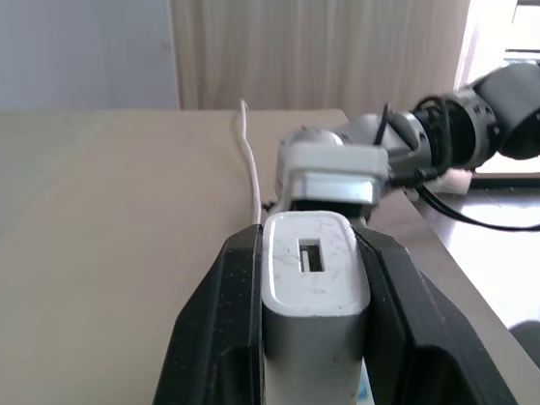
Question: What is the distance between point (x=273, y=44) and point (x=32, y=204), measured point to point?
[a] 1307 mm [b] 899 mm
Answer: [b]

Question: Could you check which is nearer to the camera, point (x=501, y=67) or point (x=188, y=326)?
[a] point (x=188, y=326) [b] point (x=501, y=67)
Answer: [a]

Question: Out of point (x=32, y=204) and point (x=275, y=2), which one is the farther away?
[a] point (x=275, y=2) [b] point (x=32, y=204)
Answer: [a]

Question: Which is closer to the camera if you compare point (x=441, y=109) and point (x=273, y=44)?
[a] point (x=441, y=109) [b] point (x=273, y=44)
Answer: [a]

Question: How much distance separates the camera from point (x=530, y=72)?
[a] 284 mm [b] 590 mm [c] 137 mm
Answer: [a]

